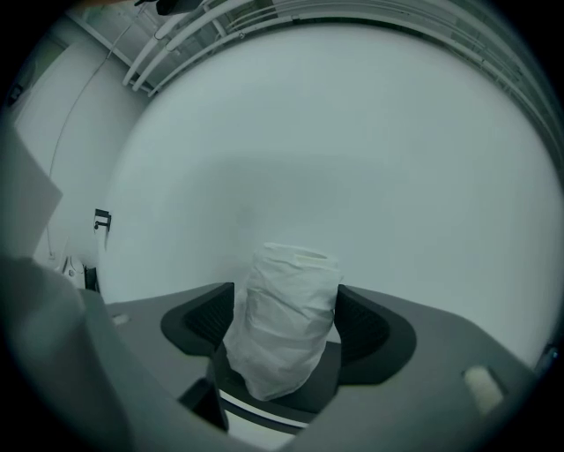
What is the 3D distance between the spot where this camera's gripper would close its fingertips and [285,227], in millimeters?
92

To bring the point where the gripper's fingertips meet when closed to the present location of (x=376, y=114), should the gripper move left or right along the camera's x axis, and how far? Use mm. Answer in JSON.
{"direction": "right", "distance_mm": 193}

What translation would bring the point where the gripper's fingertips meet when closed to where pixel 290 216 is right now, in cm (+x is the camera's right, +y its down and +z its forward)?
(1.8, -6.3, 7.9)

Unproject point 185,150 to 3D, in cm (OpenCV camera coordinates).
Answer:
(-23.1, -17.5, 25.3)

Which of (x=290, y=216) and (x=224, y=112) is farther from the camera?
(x=224, y=112)

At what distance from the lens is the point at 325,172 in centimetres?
18.8

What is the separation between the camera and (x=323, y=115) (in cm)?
20.2

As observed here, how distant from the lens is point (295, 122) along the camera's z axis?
21.2 centimetres

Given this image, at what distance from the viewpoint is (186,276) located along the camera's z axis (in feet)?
0.65

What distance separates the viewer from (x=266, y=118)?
0.757 ft

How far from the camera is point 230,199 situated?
0.21 metres

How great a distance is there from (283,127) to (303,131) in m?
0.04

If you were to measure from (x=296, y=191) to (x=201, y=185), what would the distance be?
0.586ft

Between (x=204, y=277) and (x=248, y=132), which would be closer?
(x=204, y=277)

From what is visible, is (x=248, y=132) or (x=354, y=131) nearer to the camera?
(x=354, y=131)

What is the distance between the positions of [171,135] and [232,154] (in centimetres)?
27.5

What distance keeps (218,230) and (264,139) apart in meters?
0.18

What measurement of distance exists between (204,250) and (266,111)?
30.2cm

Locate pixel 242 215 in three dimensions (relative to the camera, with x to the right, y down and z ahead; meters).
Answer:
(-0.061, -0.012, 0.200)

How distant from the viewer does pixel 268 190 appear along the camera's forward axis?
19.8cm

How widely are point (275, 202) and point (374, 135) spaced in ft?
0.70

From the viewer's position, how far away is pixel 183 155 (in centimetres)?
25.0

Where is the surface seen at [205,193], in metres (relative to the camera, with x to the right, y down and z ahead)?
(-0.140, -0.055, 0.221)

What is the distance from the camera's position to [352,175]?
0.18 m

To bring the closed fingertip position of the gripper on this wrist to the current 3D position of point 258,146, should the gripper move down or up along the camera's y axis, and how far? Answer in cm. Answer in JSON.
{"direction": "up", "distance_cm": 19.4}
